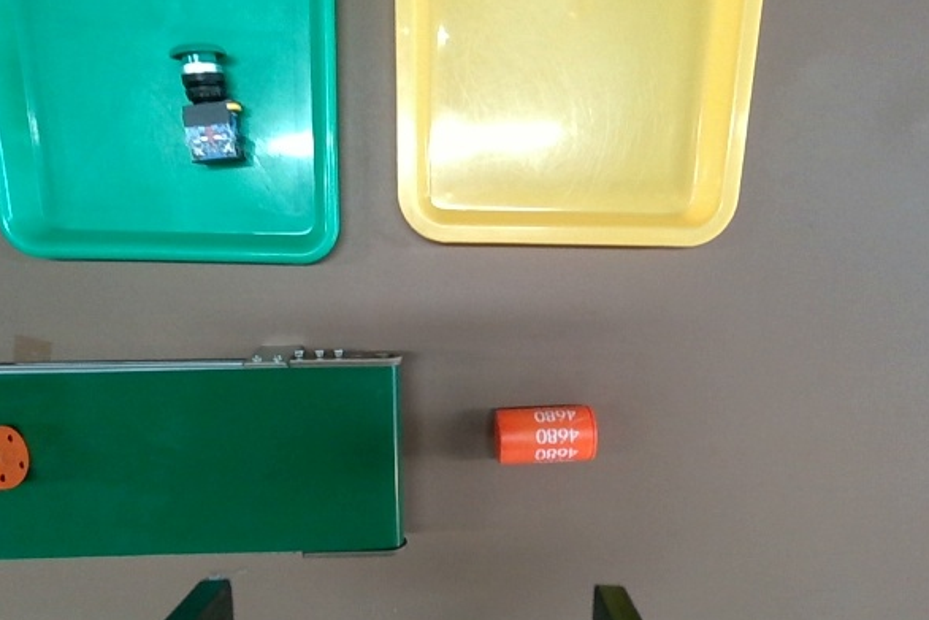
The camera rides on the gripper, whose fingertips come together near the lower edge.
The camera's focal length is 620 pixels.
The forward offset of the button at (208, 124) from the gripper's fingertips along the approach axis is 30.3 centimetres.
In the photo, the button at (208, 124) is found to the left of the gripper.
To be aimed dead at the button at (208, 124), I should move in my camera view up.
